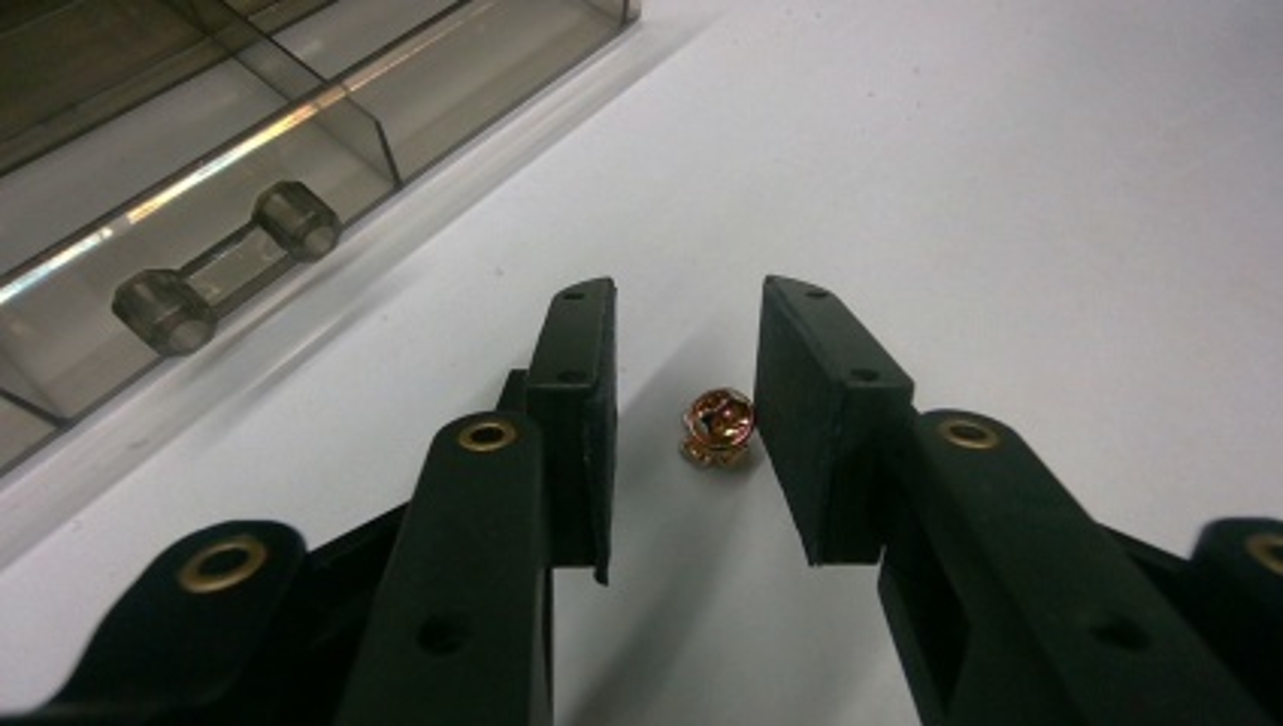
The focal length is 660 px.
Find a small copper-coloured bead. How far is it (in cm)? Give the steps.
Position in the image: (718, 415)
Edges: (715, 463), (723, 388)
Apparent size = √((723 - 715)² + (463 - 388)²) = 75 px
Real size ≈ 1.3 cm
Distance from the camera = focal length × real size / apparent size = 660 × 1.3 / 75 = 11.4 cm
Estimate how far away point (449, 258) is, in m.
0.131
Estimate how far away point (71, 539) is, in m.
0.103
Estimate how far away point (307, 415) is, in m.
0.114
